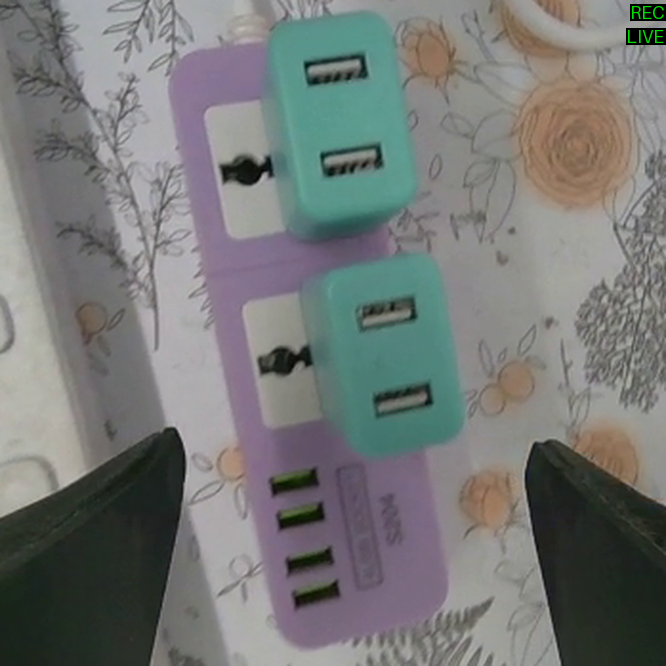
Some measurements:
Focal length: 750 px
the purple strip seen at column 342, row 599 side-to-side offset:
left 0.4 centimetres
